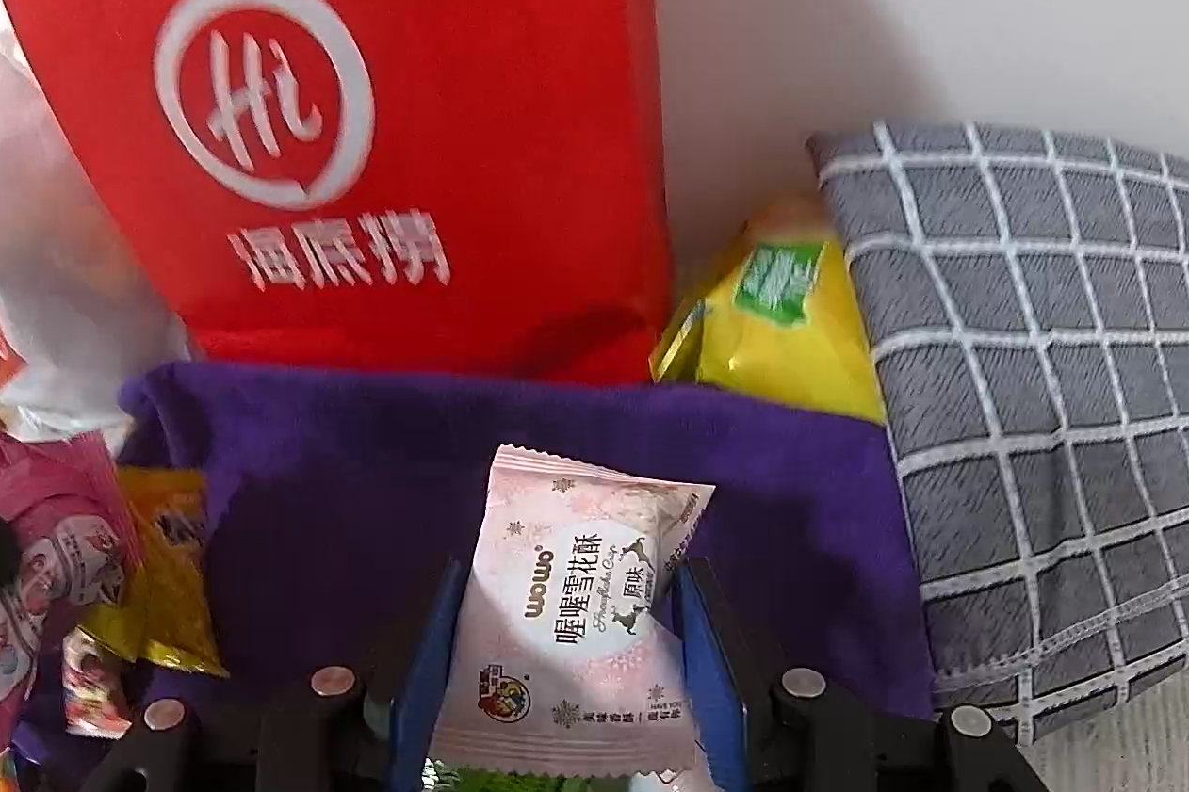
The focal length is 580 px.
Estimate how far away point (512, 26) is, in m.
0.119
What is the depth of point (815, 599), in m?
0.159
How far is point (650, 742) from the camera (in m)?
0.097
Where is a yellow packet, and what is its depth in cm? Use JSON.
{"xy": [773, 325], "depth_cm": 19.6}
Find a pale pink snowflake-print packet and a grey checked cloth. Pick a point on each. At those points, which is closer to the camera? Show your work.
Pale pink snowflake-print packet: pixel (564, 678), depth ≈ 10.0 cm
Grey checked cloth: pixel (1035, 252), depth ≈ 16.7 cm
Comparison: 10.0 < 16.7
Closer to the camera: pale pink snowflake-print packet
